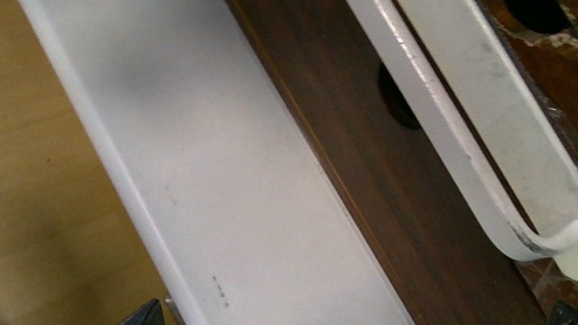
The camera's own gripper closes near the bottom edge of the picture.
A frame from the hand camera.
1. Would the handle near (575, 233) remain out ahead of the end effector after it moves 5 cm forward? Yes or no?
Yes.
2. The handle, left of the hand or right of it?
Right.
